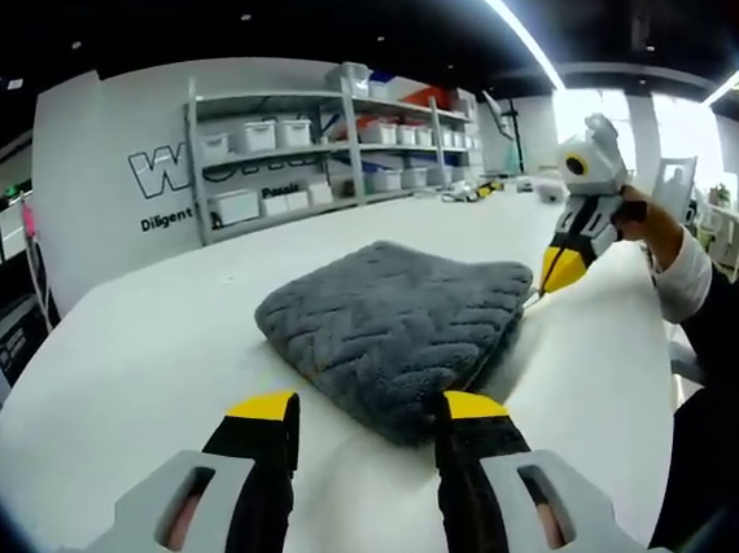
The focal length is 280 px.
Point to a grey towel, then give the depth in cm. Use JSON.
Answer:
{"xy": [398, 329], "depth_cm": 15.8}

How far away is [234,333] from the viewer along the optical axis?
0.870 ft

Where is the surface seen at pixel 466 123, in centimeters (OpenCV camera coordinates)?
(184.2, -286.7, 437.9)

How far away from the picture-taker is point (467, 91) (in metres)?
4.51

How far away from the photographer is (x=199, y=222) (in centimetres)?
232.6

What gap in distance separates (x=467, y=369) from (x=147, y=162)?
297.1 cm

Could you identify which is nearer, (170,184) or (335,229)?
(335,229)

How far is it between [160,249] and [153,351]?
2.60 m

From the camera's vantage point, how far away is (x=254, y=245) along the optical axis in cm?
75.4

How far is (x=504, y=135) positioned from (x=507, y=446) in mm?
2293

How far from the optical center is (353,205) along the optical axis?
308.7 cm

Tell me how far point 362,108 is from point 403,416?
3.56m

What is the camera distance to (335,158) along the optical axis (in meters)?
3.20

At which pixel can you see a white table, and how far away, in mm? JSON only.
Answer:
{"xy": [136, 351], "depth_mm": 229}

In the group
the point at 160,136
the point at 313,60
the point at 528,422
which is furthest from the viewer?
the point at 313,60

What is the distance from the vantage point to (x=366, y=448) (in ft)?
0.42

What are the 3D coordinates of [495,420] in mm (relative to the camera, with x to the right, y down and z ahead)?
(45, 51, 80)

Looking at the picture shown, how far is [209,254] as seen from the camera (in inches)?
29.45

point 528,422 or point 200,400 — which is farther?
point 200,400
